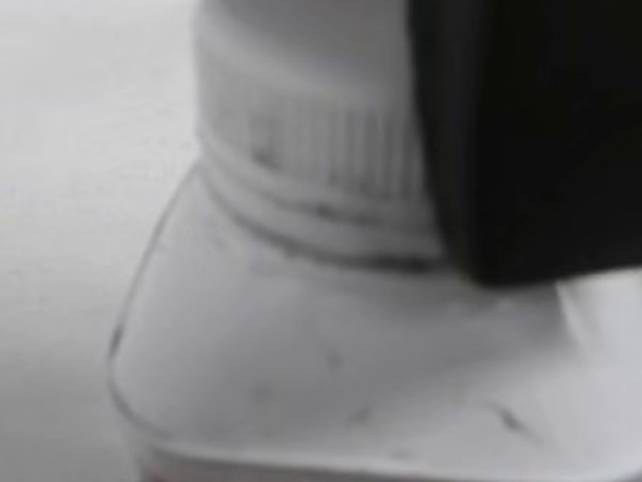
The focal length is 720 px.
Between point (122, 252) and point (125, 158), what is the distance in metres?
0.038

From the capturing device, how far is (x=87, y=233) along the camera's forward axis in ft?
0.600

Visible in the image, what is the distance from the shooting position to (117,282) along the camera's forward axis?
0.173m

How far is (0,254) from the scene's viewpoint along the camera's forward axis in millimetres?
174

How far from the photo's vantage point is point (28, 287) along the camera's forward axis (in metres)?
0.168

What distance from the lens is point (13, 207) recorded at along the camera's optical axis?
0.186 meters

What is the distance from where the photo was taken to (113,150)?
0.209m

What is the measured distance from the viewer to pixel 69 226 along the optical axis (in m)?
0.184

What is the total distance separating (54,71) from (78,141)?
0.123 ft

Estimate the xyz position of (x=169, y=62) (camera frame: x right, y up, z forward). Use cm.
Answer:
(-5.1, 6.0, 24.8)

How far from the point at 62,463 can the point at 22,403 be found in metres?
0.016

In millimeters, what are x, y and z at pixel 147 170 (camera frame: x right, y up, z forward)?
(-48, 20, 205)

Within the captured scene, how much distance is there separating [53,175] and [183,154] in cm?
3.5

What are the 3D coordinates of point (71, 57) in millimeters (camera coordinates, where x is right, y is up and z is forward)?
(-80, 59, 239)

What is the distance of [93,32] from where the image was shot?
25.3 centimetres

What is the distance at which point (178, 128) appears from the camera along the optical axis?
22.1 centimetres
